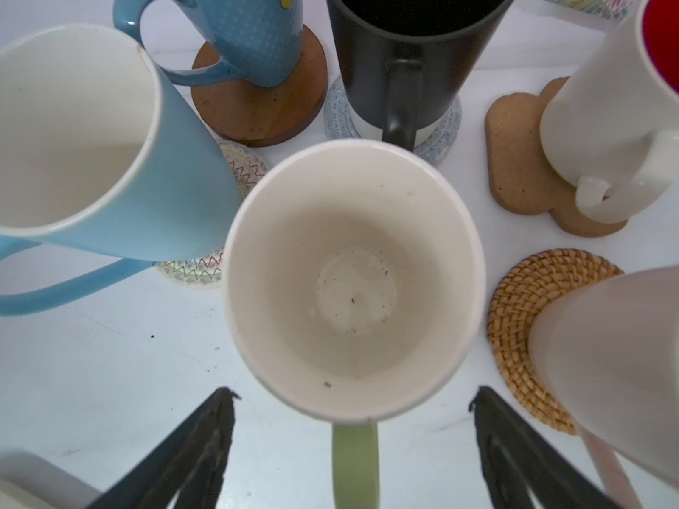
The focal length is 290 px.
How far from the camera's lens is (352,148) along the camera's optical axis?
0.097 m

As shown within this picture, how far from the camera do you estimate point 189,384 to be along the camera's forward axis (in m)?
0.195

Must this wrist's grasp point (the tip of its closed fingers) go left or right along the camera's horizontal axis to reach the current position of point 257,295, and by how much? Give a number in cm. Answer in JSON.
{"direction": "left", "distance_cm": 3.4}

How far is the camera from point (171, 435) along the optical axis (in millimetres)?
76

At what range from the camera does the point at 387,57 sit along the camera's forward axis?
0.120 m

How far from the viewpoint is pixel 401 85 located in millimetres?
118

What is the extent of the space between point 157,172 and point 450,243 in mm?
110

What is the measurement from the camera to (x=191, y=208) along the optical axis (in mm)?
137

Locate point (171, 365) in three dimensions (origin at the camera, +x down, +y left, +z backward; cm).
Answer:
(6.9, 11.2, -19.9)

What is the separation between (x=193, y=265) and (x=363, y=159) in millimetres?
154

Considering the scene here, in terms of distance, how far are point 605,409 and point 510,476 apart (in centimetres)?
7.2

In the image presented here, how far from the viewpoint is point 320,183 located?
4.37 inches

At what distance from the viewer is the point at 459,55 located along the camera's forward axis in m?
0.118

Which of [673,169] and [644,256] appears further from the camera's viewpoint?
[644,256]

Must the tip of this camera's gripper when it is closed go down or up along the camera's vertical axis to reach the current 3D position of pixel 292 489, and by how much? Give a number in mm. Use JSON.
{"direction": "down", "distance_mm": 86}

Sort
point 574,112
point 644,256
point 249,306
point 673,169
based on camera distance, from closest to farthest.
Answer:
1. point 249,306
2. point 673,169
3. point 574,112
4. point 644,256

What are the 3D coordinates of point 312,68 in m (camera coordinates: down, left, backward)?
(-0.136, 0.020, -0.219)

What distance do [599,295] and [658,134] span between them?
7.7cm

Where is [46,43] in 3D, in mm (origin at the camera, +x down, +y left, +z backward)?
(-80, 120, -119)

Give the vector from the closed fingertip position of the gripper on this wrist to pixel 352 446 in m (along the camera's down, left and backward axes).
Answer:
(0.006, 0.001, 0.010)

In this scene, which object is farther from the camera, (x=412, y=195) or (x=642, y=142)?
(x=642, y=142)

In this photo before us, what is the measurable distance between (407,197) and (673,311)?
91 mm

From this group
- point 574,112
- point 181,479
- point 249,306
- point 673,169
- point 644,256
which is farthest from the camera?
point 644,256

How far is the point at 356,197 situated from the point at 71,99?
0.137 metres

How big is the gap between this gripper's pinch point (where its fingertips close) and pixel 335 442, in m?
0.012

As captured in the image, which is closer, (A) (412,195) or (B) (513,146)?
(A) (412,195)

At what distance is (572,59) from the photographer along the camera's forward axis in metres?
0.217
